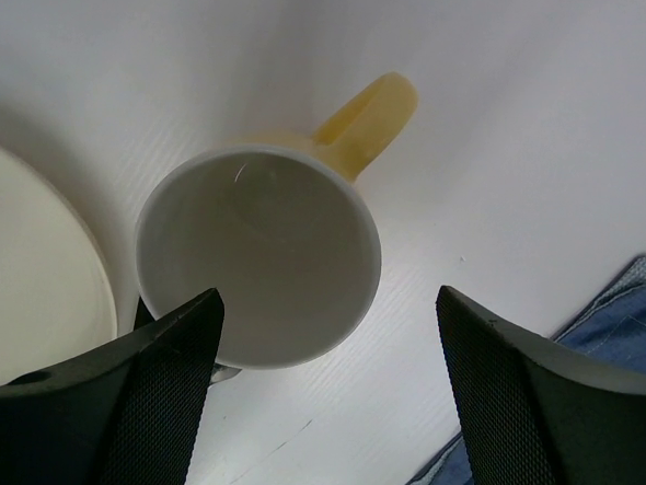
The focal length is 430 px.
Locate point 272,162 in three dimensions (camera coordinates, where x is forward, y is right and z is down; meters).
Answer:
(0.224, -0.027, -0.042)

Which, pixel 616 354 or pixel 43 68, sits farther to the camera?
pixel 616 354

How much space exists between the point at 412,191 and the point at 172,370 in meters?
0.170

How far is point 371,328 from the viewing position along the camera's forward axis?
266 mm

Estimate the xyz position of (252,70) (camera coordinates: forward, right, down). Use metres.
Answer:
(0.214, -0.035, -0.086)

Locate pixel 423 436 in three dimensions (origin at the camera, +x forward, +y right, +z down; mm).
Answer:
(297, 70, 136)

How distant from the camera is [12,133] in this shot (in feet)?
0.725

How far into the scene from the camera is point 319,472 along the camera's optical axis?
30.6 cm

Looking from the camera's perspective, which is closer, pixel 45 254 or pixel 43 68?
pixel 43 68

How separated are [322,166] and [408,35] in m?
0.122

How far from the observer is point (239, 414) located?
28.6 centimetres

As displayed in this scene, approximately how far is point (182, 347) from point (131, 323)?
168 mm

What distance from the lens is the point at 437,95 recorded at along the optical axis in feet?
0.721

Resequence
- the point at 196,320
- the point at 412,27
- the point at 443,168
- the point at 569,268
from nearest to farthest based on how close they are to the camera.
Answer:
1. the point at 196,320
2. the point at 412,27
3. the point at 443,168
4. the point at 569,268

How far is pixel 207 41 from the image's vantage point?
0.209 metres

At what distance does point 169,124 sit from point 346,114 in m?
0.092

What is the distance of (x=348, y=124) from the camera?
8.73 inches

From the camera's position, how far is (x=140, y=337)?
9.9 cm

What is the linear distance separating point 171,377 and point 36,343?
8.17 inches

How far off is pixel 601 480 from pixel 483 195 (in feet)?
0.635

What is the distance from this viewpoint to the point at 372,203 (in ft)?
0.783

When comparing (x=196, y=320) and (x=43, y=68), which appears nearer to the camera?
(x=196, y=320)

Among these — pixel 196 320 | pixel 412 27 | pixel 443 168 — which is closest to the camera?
pixel 196 320
